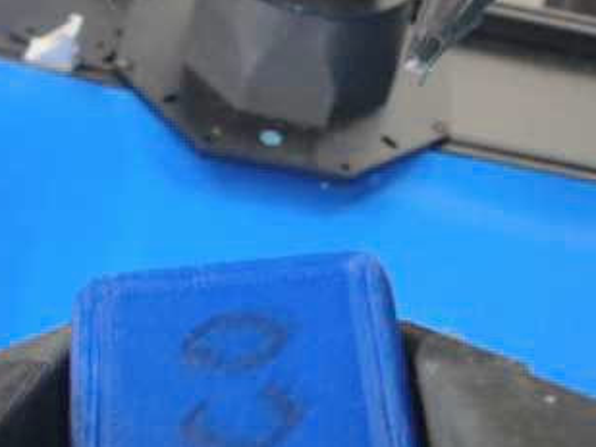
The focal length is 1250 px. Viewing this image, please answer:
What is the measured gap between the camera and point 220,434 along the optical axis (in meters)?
0.122

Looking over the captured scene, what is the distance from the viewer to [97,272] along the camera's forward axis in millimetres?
624

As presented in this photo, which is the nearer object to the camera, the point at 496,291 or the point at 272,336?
the point at 272,336

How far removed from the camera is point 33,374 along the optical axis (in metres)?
0.124

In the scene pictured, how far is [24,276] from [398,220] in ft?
0.688

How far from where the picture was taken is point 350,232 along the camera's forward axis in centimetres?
68.2

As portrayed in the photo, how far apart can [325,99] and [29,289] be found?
0.681 ft

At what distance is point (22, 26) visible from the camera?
78.0cm

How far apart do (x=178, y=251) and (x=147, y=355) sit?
0.522 meters

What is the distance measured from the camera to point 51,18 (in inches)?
31.17

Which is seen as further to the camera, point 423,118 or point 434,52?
point 423,118

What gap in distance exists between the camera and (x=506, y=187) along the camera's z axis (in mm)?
731

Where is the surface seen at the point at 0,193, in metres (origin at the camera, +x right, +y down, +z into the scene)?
(-0.155, -0.016, 0.649)

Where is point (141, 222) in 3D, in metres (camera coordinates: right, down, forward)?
(-0.082, -0.001, 0.657)

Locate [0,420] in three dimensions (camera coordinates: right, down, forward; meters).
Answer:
(-0.026, 0.017, 0.109)

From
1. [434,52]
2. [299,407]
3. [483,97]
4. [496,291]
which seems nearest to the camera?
[299,407]

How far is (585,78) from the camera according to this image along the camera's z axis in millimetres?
843

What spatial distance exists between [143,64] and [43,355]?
61.4cm

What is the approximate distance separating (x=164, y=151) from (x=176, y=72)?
5.8cm

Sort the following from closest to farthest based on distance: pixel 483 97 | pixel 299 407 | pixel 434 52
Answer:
pixel 299 407
pixel 434 52
pixel 483 97

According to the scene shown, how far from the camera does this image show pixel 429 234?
2.271 feet

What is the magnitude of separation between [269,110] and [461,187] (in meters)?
0.119
